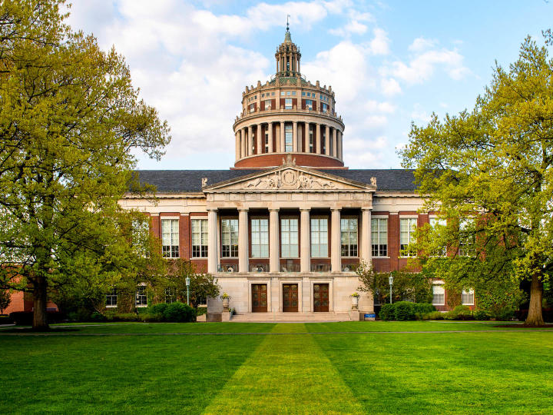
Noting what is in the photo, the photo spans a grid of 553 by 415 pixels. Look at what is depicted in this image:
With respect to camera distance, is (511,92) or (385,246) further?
(385,246)

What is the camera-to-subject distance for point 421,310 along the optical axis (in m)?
51.2

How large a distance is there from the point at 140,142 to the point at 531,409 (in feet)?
103

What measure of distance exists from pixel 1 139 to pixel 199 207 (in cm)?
4354

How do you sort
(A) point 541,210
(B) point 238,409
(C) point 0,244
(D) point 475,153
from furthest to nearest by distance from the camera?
(D) point 475,153 > (A) point 541,210 > (C) point 0,244 > (B) point 238,409

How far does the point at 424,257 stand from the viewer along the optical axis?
3411cm

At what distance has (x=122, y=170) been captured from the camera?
96.7 feet

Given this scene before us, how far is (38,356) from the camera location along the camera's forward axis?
1883 centimetres

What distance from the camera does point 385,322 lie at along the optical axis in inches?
1704

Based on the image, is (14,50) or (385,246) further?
(385,246)

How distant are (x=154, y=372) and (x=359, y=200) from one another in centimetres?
4902

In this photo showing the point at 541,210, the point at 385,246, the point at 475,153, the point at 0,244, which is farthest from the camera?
the point at 385,246

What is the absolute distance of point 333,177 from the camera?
62088mm

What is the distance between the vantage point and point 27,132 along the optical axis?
2284cm

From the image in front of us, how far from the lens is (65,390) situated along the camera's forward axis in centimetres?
1230

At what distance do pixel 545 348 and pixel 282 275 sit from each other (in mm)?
41338

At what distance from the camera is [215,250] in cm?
6246

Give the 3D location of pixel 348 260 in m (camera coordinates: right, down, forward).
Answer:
(8.09, 5.92, 64.70)

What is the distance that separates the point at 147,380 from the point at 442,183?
2501 cm

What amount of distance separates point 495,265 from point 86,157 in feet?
75.1

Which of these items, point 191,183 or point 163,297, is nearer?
point 163,297

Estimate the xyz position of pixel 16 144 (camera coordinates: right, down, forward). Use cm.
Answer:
(-994, -239, 2229)

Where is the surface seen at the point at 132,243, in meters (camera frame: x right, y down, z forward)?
(-8.46, 2.10, 34.12)
